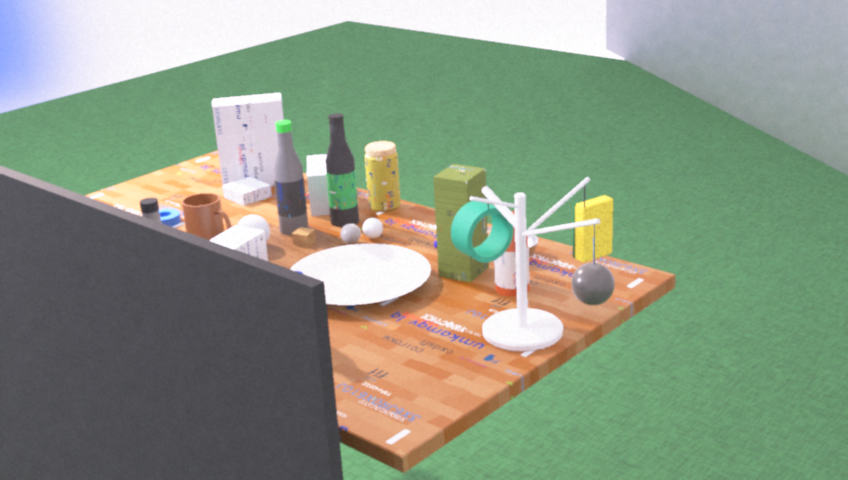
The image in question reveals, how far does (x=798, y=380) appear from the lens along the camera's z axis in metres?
3.274

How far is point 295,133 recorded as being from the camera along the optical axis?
19.035 ft

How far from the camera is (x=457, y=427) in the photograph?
1605 mm

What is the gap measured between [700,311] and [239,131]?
186.6cm

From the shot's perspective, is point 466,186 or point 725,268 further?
point 725,268

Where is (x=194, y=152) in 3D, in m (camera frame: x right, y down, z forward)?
(-1.151, -0.439, 5.595)

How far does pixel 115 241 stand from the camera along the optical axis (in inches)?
62.11

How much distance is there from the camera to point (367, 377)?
172.7 cm

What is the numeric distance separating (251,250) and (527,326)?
56.6 centimetres

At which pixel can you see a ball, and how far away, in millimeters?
(593, 284), 1611 millimeters

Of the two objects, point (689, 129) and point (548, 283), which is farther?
point (689, 129)

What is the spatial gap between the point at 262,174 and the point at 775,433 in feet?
5.120

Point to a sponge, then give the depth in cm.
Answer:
(586, 233), 184.6 cm

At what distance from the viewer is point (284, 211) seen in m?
2.256

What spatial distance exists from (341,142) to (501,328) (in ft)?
2.032

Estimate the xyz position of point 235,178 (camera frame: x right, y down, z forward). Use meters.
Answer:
(-0.428, -0.140, 2.536)

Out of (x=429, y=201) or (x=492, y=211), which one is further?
(x=429, y=201)

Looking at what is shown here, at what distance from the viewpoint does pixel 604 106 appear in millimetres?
5958

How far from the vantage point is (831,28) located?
4771 millimetres
